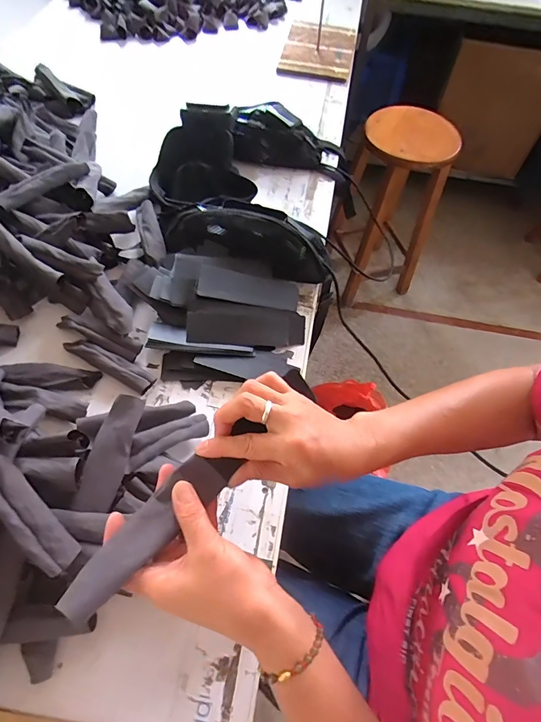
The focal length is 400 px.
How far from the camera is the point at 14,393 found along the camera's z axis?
21.36 inches

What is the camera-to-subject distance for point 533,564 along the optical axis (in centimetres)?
26.8

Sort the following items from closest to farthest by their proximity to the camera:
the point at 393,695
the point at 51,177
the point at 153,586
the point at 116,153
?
1. the point at 153,586
2. the point at 393,695
3. the point at 51,177
4. the point at 116,153

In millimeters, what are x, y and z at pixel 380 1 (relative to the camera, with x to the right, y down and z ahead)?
(394, -1291, 1446)

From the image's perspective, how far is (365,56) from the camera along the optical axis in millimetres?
1756

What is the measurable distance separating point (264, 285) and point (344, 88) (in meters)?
0.751

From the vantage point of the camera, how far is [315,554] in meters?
0.569

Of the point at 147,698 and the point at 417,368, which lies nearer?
the point at 147,698

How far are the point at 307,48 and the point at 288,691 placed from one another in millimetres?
1336

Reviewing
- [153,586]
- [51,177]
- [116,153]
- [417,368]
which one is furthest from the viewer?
[417,368]

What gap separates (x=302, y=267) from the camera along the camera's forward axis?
65.3 cm

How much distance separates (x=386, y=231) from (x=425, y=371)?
1.922ft

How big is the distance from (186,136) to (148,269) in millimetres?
313

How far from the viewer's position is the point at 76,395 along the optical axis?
558 millimetres

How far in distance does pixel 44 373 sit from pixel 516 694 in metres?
0.582

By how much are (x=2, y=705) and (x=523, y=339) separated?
72.18 inches

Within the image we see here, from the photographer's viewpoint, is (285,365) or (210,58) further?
(210,58)

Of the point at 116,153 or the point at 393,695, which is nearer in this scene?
the point at 393,695

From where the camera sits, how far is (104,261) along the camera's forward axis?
25.60 inches

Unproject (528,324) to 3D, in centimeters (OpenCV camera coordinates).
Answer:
(104.0, -14.7, 161.9)

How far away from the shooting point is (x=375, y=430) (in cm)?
37.5

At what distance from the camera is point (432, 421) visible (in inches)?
15.29

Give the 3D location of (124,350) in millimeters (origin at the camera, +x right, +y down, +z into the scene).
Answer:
(-209, -14, 577)
